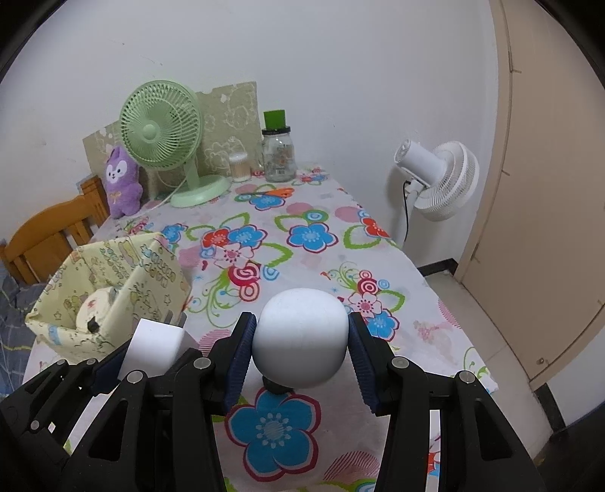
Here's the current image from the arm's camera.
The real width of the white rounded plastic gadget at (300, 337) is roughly 4 cm.
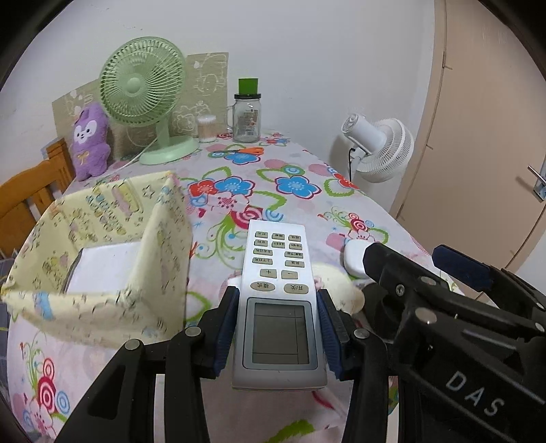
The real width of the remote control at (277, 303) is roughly 4 cm.
